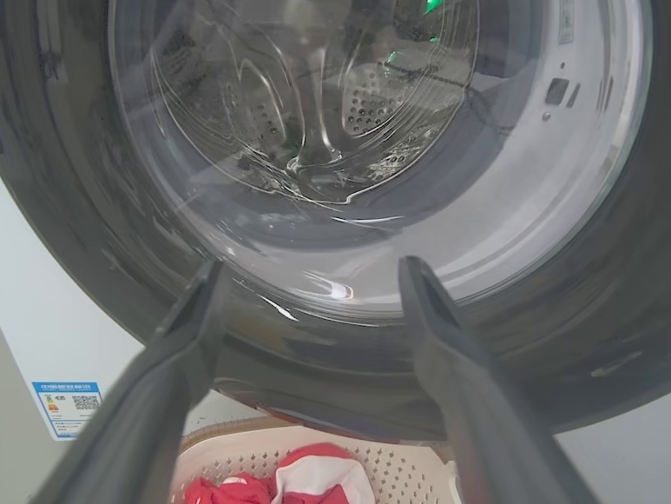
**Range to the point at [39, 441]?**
approx. 22.0 inches

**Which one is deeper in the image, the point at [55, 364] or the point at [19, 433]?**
the point at [19, 433]

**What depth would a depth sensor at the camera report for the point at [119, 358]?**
approx. 17.7 inches

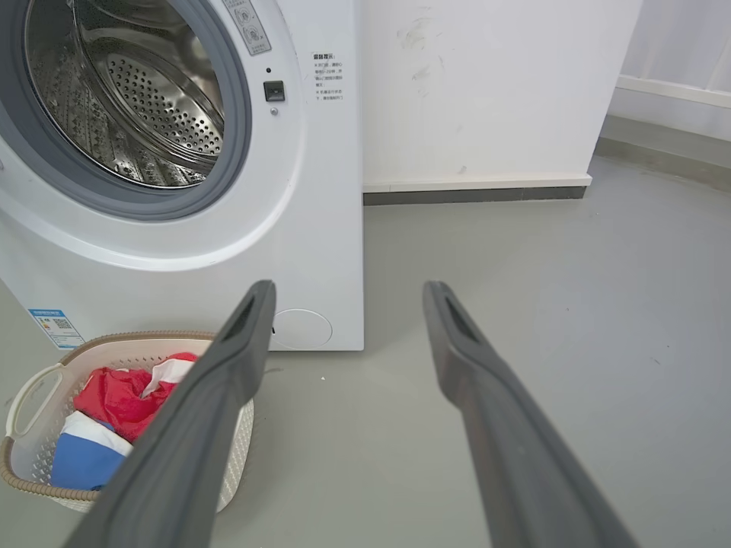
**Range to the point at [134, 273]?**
approx. 22.5 inches

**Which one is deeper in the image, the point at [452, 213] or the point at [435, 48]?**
the point at [452, 213]

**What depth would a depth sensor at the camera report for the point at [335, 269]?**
approx. 22.6 inches

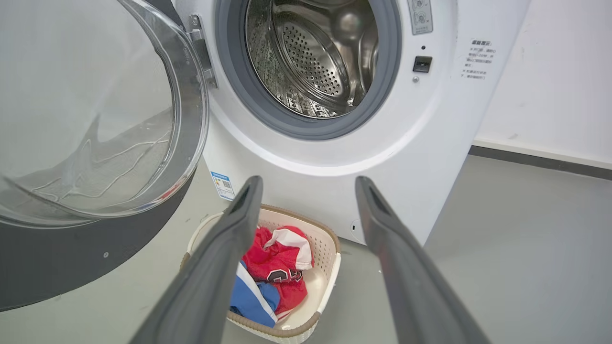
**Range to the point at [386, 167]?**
approx. 17.5 inches

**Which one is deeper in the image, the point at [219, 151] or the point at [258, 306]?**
the point at [219, 151]

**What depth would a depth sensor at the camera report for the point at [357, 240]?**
approx. 24.5 inches

